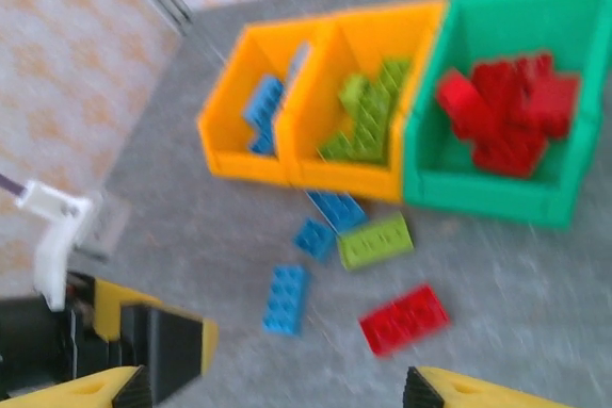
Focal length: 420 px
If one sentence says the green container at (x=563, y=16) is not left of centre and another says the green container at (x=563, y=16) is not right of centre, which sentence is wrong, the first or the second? the second
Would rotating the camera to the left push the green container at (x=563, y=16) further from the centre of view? yes
